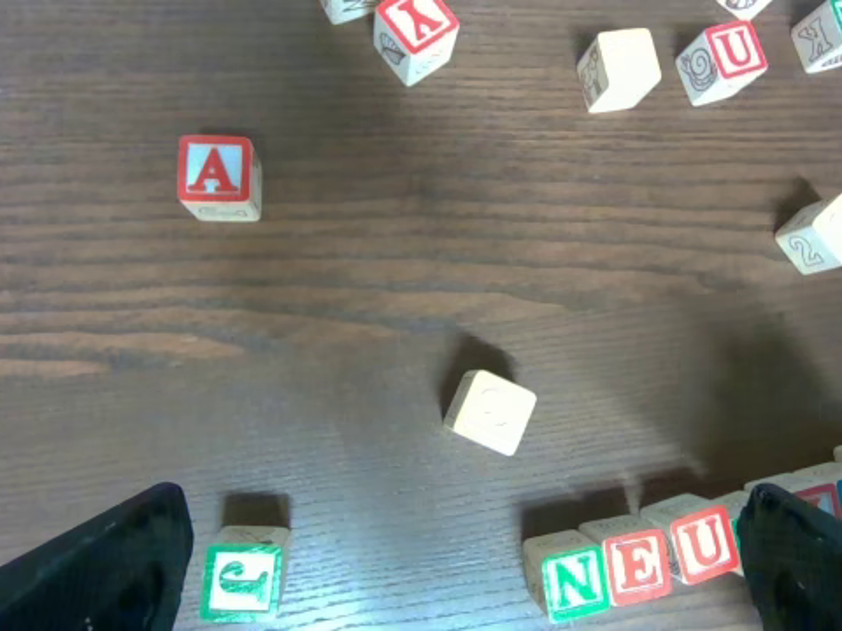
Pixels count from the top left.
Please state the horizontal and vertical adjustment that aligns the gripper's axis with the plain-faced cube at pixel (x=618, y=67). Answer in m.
right 0.081 meters, up 0.059 meters
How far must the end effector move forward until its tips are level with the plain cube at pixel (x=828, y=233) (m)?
0.217 meters
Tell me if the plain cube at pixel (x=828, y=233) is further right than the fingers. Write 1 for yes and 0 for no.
1
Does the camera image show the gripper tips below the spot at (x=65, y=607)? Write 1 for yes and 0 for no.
0
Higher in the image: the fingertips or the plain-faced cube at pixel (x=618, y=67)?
the plain-faced cube at pixel (x=618, y=67)
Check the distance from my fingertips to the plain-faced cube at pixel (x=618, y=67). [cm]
26.4 centimeters
